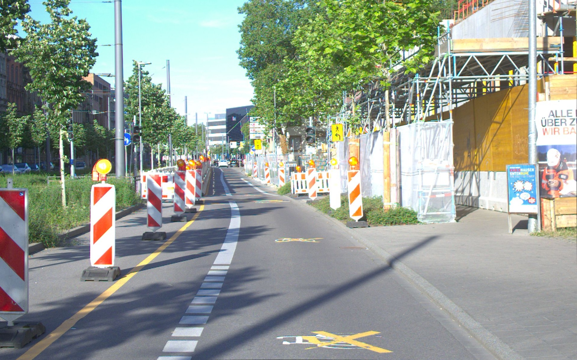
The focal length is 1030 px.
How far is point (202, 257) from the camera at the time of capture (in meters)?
15.9

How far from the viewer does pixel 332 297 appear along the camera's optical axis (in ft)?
37.3

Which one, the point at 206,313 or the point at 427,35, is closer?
the point at 206,313

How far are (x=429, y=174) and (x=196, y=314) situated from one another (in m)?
13.5

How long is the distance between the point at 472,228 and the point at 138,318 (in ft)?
38.8

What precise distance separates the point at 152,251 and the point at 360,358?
9.37m

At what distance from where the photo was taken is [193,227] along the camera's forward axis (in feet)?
74.2

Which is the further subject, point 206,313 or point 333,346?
point 206,313

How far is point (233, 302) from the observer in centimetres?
1094

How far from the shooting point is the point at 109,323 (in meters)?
9.49

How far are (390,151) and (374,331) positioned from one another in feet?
65.6

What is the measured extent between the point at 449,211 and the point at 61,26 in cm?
1191

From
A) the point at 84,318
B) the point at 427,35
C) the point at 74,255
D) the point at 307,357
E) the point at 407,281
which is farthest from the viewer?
the point at 427,35

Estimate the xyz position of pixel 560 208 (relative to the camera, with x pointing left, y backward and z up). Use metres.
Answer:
(-4.91, -18.48, -0.57)

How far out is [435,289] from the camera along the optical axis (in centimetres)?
1180

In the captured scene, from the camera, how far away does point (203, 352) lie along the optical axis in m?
8.08

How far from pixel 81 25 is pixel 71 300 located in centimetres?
1760

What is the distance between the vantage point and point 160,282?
41.8ft

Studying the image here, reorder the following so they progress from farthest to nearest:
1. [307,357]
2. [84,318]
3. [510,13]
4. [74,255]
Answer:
[510,13] → [74,255] → [84,318] → [307,357]

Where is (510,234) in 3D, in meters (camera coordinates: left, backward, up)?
(-4.02, -18.52, -1.04)

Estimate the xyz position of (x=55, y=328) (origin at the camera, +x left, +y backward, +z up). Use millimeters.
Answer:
(2046, -9126, -1345)

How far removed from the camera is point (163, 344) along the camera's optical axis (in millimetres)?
8331
